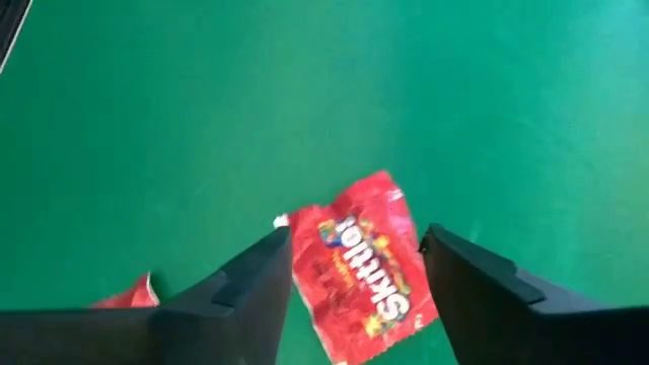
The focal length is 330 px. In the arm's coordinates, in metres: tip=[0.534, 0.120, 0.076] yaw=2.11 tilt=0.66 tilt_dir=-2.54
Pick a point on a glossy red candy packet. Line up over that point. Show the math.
Glossy red candy packet: at (359, 273)
Spot straight below the gripper: (356, 254)
Error right in the image ≈ 0.001 m
Error up in the image ≈ -0.010 m
Image right, in the arm's axes = (cos(yaw), sin(yaw)) = (cos(2.11), sin(2.11)) = (-0.513, 0.858)
Image up, in the arm's axes = (-sin(yaw), cos(yaw)) = (-0.858, -0.513)
Move = error right * image right + error up * image up = 0.001 * (-0.513, 0.858) + (-0.010) * (-0.858, -0.513) = (0.008, 0.006) m
Target = tip + move = (0.534, 0.120) + (0.008, 0.006) = (0.542, 0.126) m
Distance to move = sqrt(0.008^2 + 0.006^2) = 0.010 m
Lined up already (within 0.02 m)? 0.010 < 0.02, so yes
